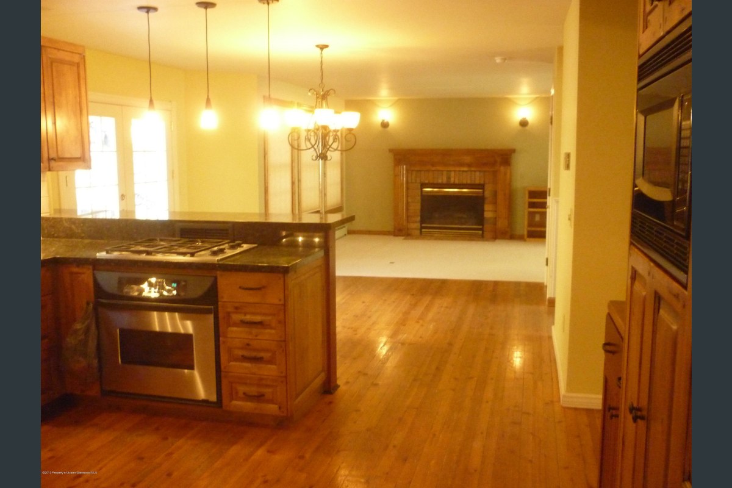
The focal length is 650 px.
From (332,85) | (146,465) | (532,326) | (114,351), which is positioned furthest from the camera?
(332,85)

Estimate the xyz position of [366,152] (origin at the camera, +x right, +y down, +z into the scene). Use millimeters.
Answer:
(16, -1621, 11516)

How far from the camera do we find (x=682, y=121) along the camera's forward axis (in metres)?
1.12

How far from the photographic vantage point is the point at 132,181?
6.43m

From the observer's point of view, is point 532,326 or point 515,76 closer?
point 532,326

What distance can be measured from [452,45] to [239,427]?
3.64 meters

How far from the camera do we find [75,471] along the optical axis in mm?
3037

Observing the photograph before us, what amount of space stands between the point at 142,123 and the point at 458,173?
5994 mm

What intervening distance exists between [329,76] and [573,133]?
4.72 meters

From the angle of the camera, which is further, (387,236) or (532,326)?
(387,236)

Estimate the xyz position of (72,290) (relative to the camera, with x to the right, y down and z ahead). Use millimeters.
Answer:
(-1656, 260, 3660)

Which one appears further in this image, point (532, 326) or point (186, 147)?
point (186, 147)

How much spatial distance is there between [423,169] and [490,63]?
4.60 meters

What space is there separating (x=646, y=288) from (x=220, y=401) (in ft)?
8.64

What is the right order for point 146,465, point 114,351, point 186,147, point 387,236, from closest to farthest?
point 146,465
point 114,351
point 186,147
point 387,236

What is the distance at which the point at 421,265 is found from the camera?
8.56 meters

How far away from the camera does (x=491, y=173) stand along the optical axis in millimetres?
10992

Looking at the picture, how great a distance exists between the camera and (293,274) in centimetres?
343

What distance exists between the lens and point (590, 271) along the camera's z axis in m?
3.64

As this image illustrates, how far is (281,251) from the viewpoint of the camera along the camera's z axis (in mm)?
3744

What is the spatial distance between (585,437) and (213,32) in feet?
12.6

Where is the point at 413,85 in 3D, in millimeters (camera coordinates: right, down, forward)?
(658, -2176, 8906)

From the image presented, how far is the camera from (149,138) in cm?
675
